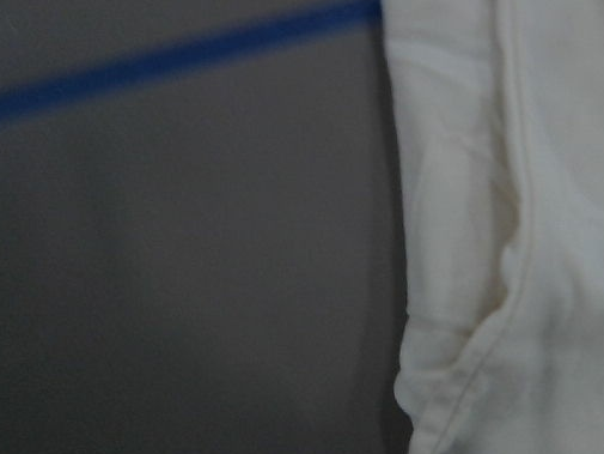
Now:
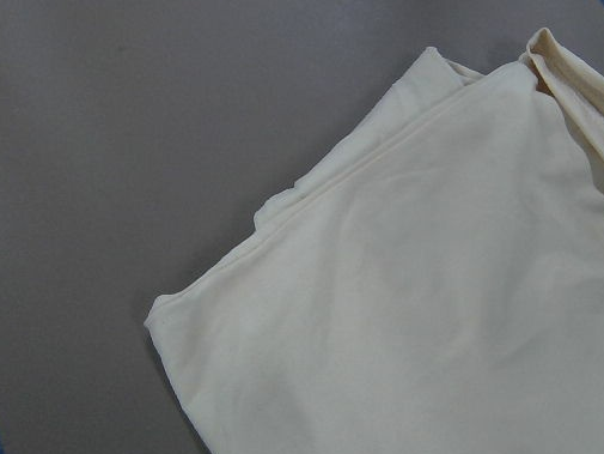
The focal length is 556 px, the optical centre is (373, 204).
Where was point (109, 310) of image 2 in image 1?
out of view
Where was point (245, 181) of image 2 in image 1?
out of view
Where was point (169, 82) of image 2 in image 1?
out of view
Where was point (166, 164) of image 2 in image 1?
out of view
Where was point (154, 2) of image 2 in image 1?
out of view
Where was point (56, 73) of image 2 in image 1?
out of view
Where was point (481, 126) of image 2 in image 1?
out of view
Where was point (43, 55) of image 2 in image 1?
out of view
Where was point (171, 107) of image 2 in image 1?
out of view
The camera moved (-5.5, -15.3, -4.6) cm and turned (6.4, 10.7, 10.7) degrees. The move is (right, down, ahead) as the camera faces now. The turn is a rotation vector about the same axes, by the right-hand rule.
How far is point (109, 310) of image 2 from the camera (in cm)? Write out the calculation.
In image 1: out of view, so can't triangulate
Depth by eye ~ 26.2 cm
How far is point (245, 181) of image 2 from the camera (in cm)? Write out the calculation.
In image 1: out of view, so can't triangulate
Depth by eye ~ 28.9 cm
